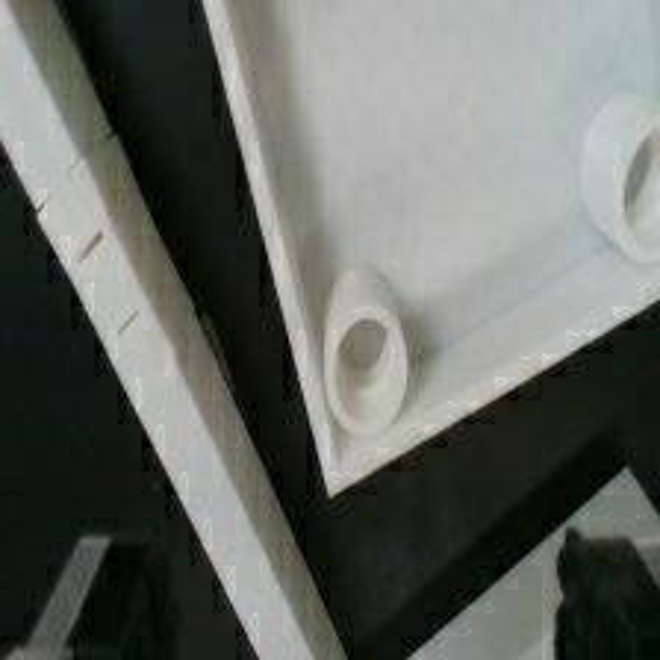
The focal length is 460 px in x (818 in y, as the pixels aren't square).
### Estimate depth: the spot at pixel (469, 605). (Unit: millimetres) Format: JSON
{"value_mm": 237}

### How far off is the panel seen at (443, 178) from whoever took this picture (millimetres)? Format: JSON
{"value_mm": 191}

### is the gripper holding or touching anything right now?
it doesn't look like it's holding anything, there's nothing gripped between the fingers.

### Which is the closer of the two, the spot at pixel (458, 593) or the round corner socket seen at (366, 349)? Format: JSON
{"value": "round corner socket seen at (366, 349)"}

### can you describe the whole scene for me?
a white panel with raised edges and two round, hollow sockets lies on a dark surface. a long white bar with a few small slots runs diagonally to its left, and part of another white piece shows at the bottom right. dark gripper fingers poke in at the bottom corners.

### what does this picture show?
it's a close-up of white parts on a dark surface, including a rimmed panel with round sockets and a long slotted bar.

